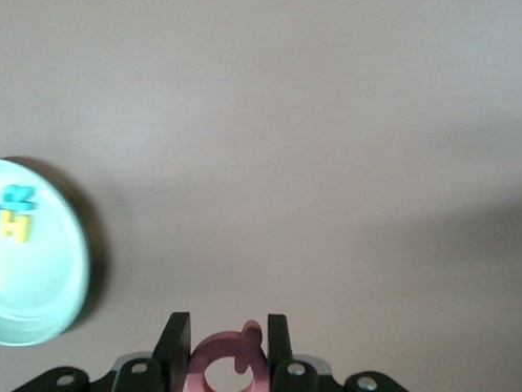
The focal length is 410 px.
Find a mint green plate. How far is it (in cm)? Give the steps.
Pixel: (3, 252)
Opposite edges: (2, 160), (2, 344)
Size in the image = 344 - 160 = 184 px
True size: about 19.7 cm
Depth = focal length * true size / size in the image = 410 * 19.7 / 184 = 43.9 cm
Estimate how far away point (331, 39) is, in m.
0.338
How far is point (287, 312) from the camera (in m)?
0.390
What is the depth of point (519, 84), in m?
0.318
